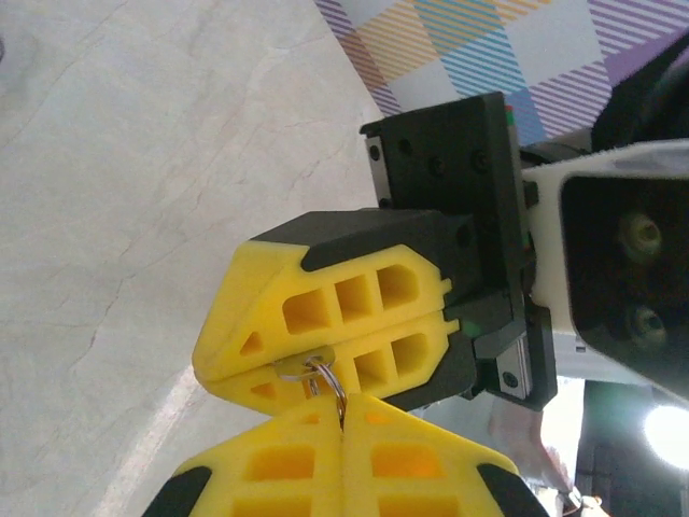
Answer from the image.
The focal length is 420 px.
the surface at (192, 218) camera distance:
14.0 inches
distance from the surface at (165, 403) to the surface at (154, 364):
1.2 inches
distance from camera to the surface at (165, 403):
12.6 inches
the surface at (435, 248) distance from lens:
4.1 inches
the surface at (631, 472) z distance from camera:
84.9 inches
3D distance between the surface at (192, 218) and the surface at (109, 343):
4.6 inches
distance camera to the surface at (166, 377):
12.7 inches
